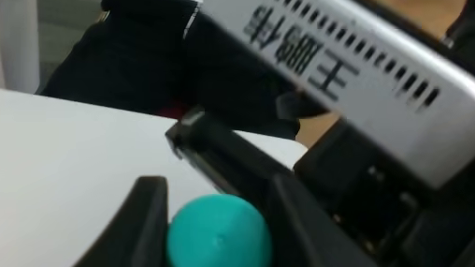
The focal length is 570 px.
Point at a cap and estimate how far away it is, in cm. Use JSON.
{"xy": [219, 242], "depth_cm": 11.2}
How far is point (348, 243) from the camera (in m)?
0.093
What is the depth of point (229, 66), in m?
0.892
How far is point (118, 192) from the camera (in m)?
0.558
